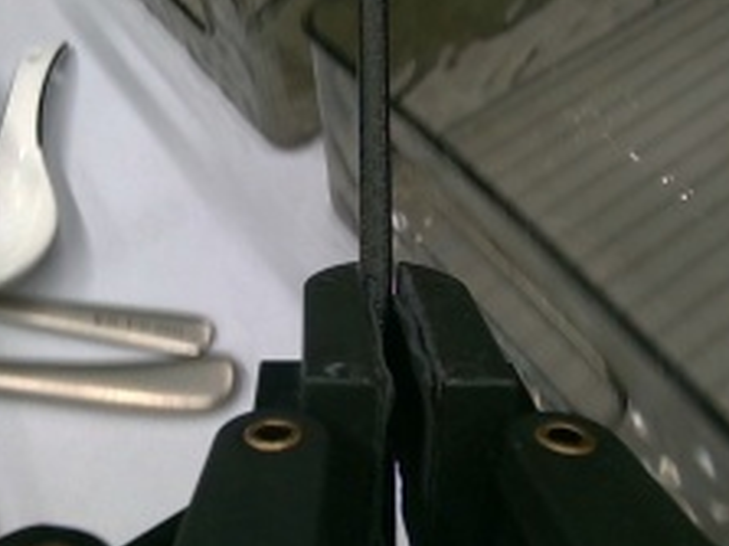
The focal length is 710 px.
the point at (27,341) depth (millimeters) ... 219
depth at the point at (478,358) (millimeters) ... 76
camera range to the point at (181,4) (millimeters) ... 257
the point at (67,374) depth from viewpoint (millimeters) ... 209
proximity winner the point at (60,312) vs the point at (318,498) ... point at (318,498)
depth to the point at (612,125) (millimeters) ... 255
